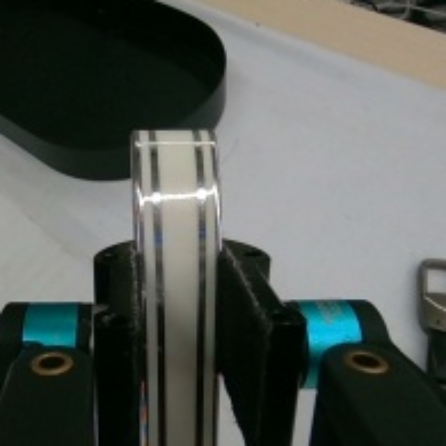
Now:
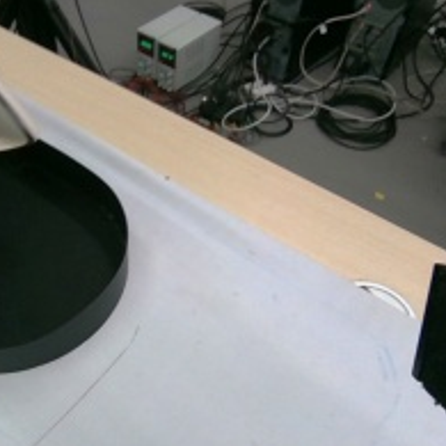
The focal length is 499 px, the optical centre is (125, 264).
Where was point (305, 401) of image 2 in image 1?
[396, 183]
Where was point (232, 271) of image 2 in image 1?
[323, 91]
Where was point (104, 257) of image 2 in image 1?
[203, 89]
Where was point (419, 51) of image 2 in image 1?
out of view
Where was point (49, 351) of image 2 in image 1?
hidden
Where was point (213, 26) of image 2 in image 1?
out of view
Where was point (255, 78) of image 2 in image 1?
out of view
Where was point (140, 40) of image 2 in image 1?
out of view
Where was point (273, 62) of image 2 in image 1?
out of view
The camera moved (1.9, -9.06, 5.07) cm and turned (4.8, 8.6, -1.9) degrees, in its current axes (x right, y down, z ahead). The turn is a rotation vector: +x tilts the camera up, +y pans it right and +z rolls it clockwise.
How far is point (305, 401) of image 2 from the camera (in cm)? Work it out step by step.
Match in image 1: (396, 183)
Lens distortion: small
Corrected for the turn = (396, 183) rotated by (-4.8, -8.6, 1.9) degrees = (305, 237)
Disparity in y = 237 - 401 = -164 px
Pixels from centre = 237 - 264 = -27 px
Depth = (focal length × move down - pixels from centre × move ahead) / disparity = (499 × (-9.06) - (-27) × 5.07) / (-164) = (-4520.94 - (-136.89)) / (-164) = -4384.05 / (-164) = 26.7 cm
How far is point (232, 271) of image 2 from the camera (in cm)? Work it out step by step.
Match in image 1: (323, 91)
Lens distortion: small
Corrected for the turn = (323, 91) rotated by (-4.8, -8.6, 1.9) degrees = (241, 148)
Disparity in y = 148 - 271 = -123 px
Pixels from centre = 148 - 264 = -116 px
Depth = (focal length × move down - pixels from centre × move ahead) / disparity = (499 × (-9.06) - (-116) × 5.07) / (-123) = (-4520.94 - (-588.12)) / (-123) = -3932.82 / (-123) = 32.0 cm
